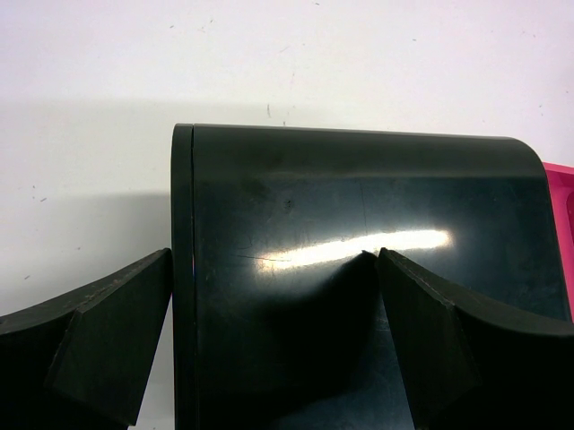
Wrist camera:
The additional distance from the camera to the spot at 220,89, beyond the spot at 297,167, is 194 millimeters.
